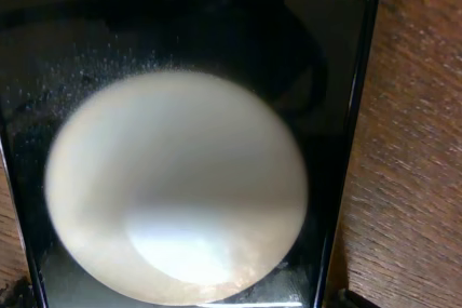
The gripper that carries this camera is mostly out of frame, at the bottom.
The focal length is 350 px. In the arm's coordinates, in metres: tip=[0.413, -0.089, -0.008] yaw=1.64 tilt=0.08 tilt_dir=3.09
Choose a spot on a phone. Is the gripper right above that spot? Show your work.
Phone: pixel (66, 39)
Going straight down, the gripper lands at: (184, 306)
Error right in the picture ≈ -0.023 m
Error up in the picture ≈ 0.067 m
Picture right, in the arm's axes = (cos(yaw), sin(yaw)) = (cos(1.64), sin(1.64)) = (-0.069, 0.998)
Picture up, in the arm's axes = (-sin(yaw), cos(yaw)) = (-0.998, -0.069)
Move = error right * picture right + error up * picture up = -0.023 * (-0.069, 0.998) + 0.067 * (-0.998, -0.069) = (-0.065, -0.028) m
New position = tip + move = (0.413, -0.089) + (-0.065, -0.028) = (0.348, -0.117) m
Distance to move = sqrt((-0.065)^2 + (-0.028)^2) = 0.071 m
Lined up (within 0.02 m)? 0.071 >= 0.02, so no
